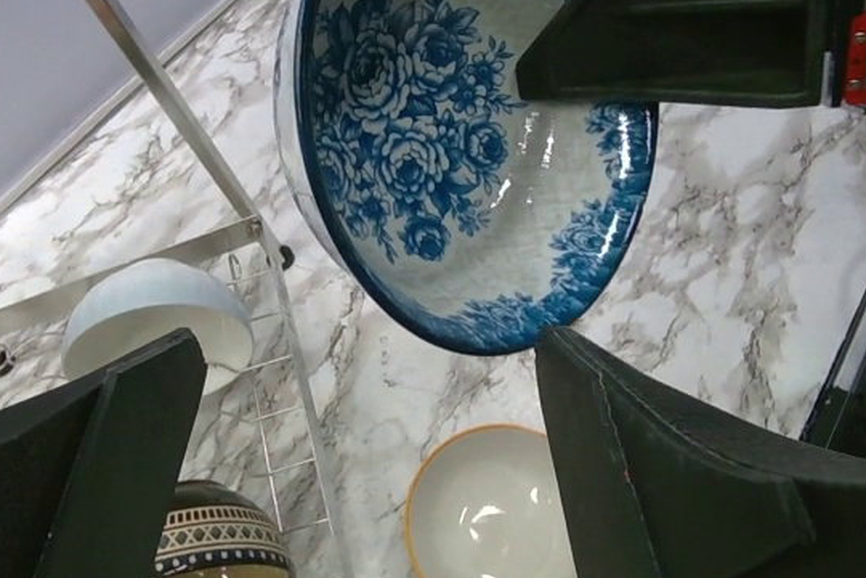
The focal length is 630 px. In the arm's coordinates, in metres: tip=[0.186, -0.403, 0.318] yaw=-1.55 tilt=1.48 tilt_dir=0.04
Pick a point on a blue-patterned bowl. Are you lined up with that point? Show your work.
Blue-patterned bowl: pixel (480, 209)
Spot straight below the gripper: (368, 340)
Offset right in the image ~ 0.029 m
Offset up in the image ~ 0.053 m
Image right, in the arm's axes = (cos(yaw), sin(yaw)) = (cos(-1.55), sin(-1.55)) = (0.021, -1.000)
Image up, in the arm's axes = (-sin(yaw), cos(yaw)) = (1.000, 0.021)
Move = offset right * image right + offset up * image up = 0.029 * (0.021, -1.000) + 0.053 * (1.000, 0.021) = (0.054, -0.028) m
Target = tip + move = (0.186, -0.403) + (0.054, -0.028) = (0.240, -0.431) m
Length of the move = sqrt(0.054**2 + (-0.028)**2) = 0.061 m
Lined up (within 0.02 m)? 0.061 >= 0.02, so no
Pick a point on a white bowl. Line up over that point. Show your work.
White bowl: pixel (156, 297)
Spot straight below the gripper: (368, 340)
Offset right in the image ~ -0.167 m
Offset up in the image ~ 0.125 m
Image right, in the arm's axes = (cos(yaw), sin(yaw)) = (cos(-1.55), sin(-1.55)) = (0.021, -1.000)
Image up, in the arm's axes = (-sin(yaw), cos(yaw)) = (1.000, 0.021)
Move = offset right * image right + offset up * image up = -0.167 * (0.021, -1.000) + 0.125 * (1.000, 0.021) = (0.121, 0.170) m
Target = tip + move = (0.186, -0.403) + (0.121, 0.170) = (0.307, -0.233) m
Length of the move = sqrt(0.121**2 + 0.170**2) = 0.209 m
Lined up before moving (within 0.02 m)? 0.209 >= 0.02, so no
